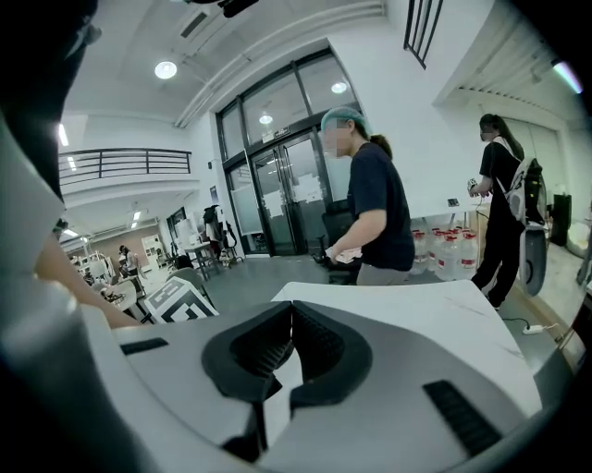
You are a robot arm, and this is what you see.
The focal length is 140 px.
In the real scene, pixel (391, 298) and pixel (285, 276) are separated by 2.16 m, point to point.
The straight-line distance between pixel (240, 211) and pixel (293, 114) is 2.69 m.
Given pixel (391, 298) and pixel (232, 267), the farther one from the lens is pixel (232, 267).
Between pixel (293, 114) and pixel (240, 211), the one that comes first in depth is pixel (293, 114).
